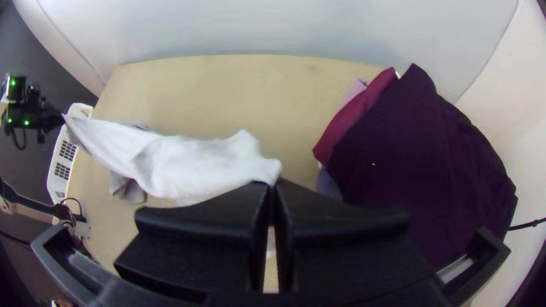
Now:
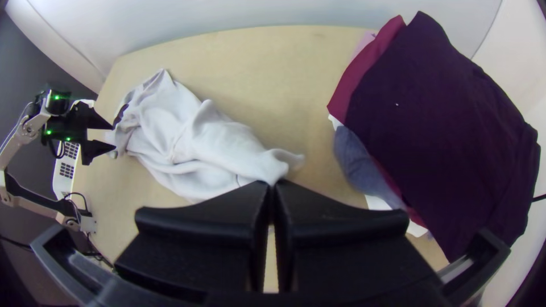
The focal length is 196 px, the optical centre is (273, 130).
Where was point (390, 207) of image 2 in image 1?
hidden
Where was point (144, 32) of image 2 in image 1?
[145, 43]
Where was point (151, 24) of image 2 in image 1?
[152, 36]
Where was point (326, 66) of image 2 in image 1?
[318, 102]
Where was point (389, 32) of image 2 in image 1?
[380, 84]
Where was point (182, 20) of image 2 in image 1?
[183, 37]
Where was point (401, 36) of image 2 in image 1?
[392, 89]
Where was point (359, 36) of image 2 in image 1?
[354, 71]
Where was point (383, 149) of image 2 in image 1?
[356, 201]
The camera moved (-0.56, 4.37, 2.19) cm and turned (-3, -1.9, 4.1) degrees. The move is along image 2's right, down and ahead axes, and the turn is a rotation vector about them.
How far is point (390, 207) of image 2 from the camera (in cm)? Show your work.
Match in image 1: hidden, so can't triangulate
Depth ≈ 23.7 cm
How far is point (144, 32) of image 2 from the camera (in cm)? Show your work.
Match in image 1: (145, 43)
Lens distortion: too large to triangulate
Depth ≈ 55.4 cm
